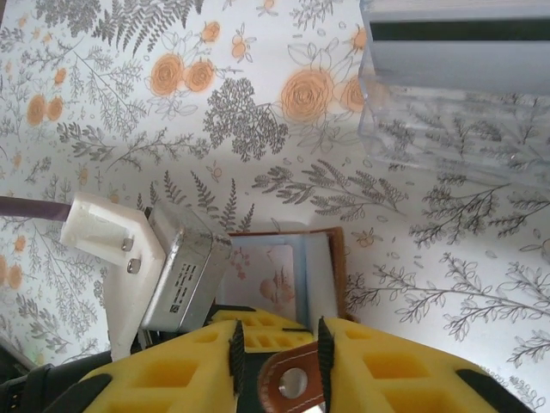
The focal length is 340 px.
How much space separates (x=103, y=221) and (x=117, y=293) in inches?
1.17

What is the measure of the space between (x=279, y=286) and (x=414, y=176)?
11.0 cm

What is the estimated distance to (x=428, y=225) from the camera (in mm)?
197

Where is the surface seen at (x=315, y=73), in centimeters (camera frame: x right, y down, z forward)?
(2.7, -9.5, 24.0)

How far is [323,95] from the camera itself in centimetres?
23.6

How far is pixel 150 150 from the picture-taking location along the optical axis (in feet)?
1.014

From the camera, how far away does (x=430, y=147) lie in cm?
20.1

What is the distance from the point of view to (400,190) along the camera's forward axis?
206 mm

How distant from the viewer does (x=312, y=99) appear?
0.240 metres

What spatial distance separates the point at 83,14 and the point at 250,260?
0.362 meters

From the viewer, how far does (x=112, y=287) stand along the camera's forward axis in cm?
14.0

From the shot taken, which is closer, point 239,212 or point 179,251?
point 179,251

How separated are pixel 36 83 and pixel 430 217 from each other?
47.6 centimetres

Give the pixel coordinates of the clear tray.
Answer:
(447, 129)

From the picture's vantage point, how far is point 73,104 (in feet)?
1.224

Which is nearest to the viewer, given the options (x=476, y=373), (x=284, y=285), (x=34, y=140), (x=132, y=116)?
(x=476, y=373)

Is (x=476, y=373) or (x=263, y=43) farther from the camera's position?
(x=263, y=43)

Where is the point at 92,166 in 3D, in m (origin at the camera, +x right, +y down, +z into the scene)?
(-0.193, -0.041, 0.346)
